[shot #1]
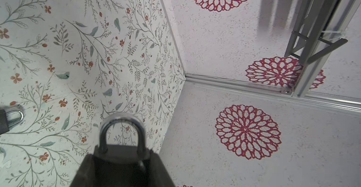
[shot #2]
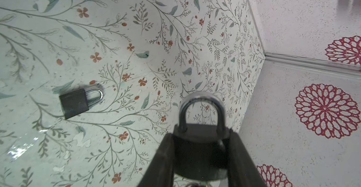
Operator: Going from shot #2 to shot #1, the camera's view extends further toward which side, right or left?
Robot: right
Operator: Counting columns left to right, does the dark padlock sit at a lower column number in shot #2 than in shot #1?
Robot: no
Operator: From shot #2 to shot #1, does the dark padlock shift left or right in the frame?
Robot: left
